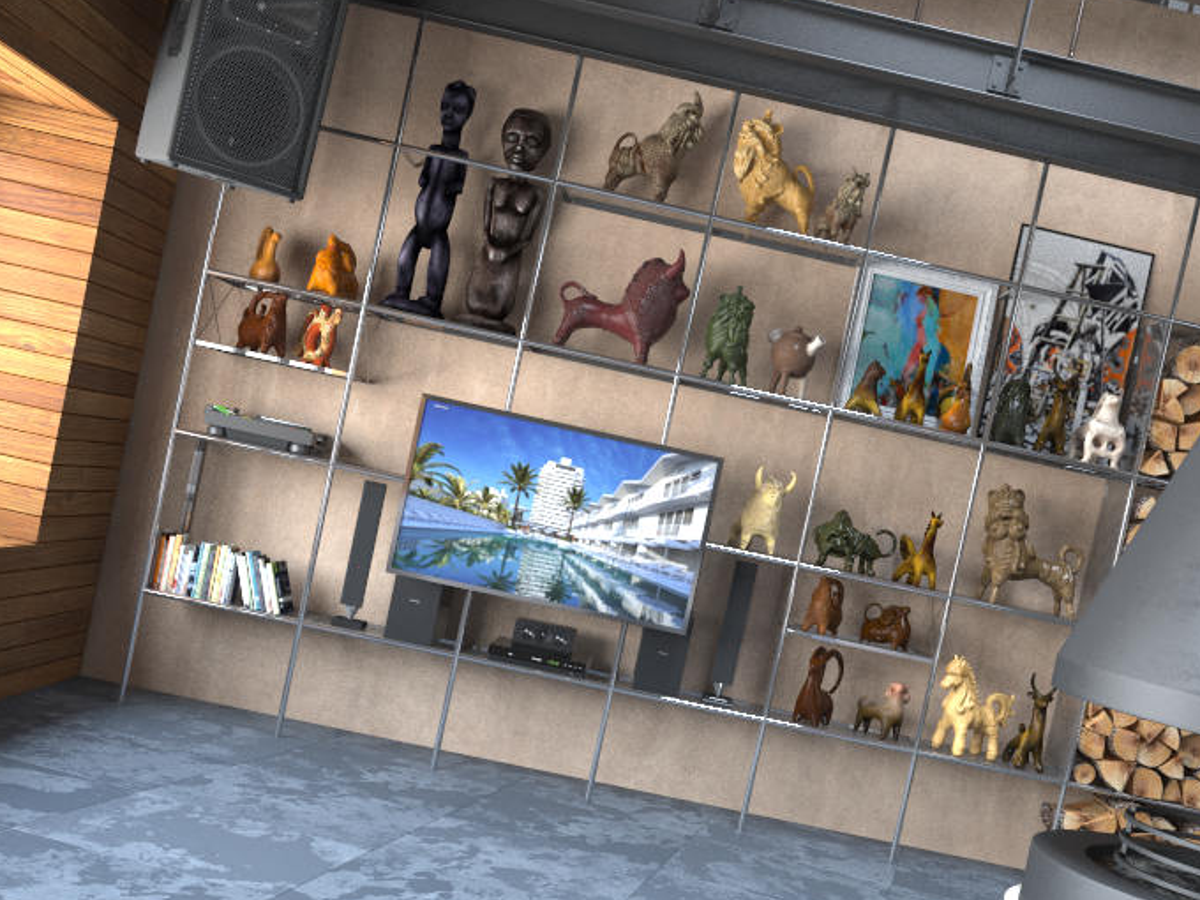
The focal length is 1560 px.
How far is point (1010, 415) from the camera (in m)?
5.717
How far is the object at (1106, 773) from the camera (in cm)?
583.6
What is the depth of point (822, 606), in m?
5.723
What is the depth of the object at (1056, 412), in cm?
576.1
